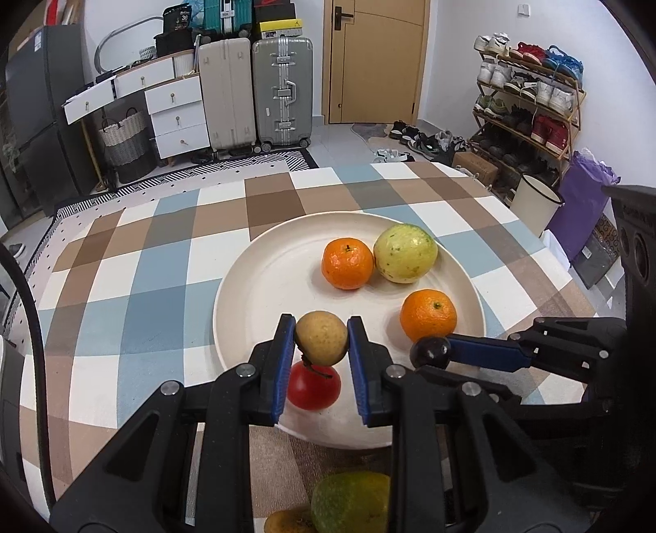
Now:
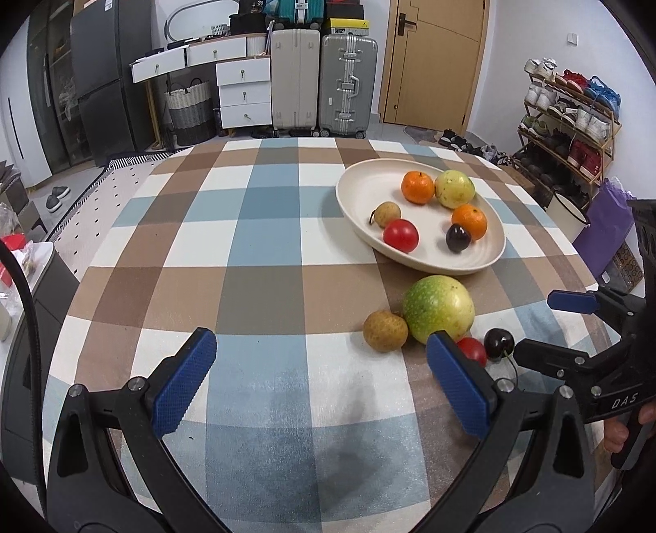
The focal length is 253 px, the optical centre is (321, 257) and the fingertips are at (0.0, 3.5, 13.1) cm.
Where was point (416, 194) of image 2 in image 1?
[344, 279]
